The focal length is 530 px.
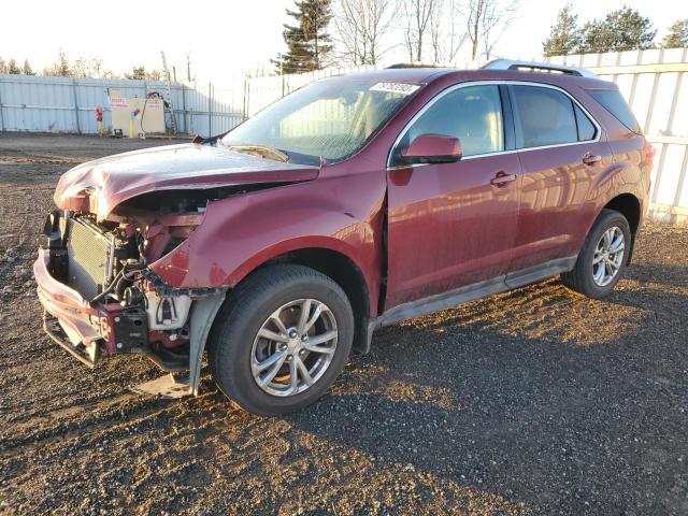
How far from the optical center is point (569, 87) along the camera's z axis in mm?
4531

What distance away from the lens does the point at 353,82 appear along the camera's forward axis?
3.97m

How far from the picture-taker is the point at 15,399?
10.2 ft

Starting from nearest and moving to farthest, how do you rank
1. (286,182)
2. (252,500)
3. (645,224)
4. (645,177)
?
(252,500) < (286,182) < (645,177) < (645,224)

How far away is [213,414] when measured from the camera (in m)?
3.07

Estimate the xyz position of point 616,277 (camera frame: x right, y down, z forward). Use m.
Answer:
(2.73, 0.20, 5.30)

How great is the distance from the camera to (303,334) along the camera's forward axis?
10.0 ft

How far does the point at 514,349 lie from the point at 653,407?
99 cm

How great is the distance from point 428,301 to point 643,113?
726 centimetres

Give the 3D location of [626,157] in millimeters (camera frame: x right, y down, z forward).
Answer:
(2582, -920, 4836)

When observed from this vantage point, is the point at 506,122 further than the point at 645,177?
No

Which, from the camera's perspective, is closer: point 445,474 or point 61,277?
point 445,474

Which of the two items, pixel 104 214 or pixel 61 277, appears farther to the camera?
pixel 61 277

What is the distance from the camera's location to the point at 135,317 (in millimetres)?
2588

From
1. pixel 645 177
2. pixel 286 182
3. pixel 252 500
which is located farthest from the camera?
pixel 645 177

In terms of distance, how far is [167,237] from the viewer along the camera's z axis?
8.82ft

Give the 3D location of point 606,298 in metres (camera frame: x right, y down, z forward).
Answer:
(2.62, 0.40, 5.26)

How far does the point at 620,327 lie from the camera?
4562mm

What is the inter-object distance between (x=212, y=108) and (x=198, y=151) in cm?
2273

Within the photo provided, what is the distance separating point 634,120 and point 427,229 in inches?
119

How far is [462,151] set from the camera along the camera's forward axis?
357cm

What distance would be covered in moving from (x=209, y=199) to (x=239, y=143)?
1.24m

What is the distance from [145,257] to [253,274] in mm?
563
